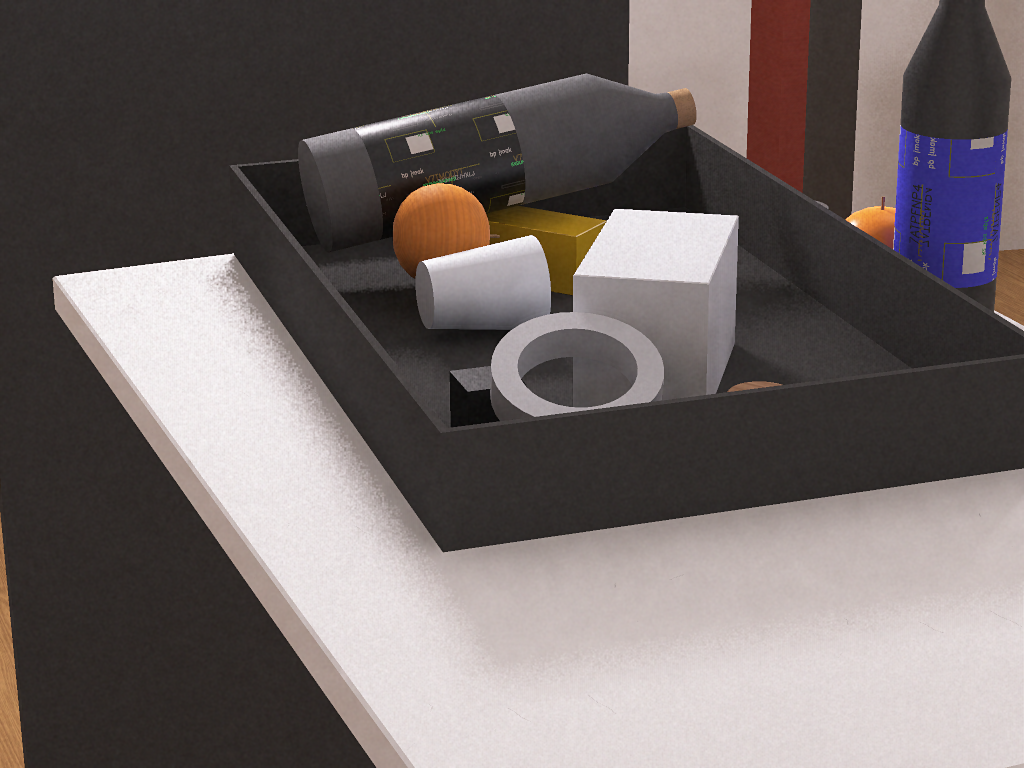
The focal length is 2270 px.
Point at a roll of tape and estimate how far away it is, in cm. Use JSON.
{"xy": [575, 342], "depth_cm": 146.5}
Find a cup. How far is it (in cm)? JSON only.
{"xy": [485, 287], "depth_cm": 161.5}
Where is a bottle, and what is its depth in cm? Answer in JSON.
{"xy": [483, 152], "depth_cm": 171.8}
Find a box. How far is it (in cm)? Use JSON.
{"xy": [661, 298], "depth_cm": 146.9}
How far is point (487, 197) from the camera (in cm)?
173.3
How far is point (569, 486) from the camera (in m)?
1.327
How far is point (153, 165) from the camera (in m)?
2.116
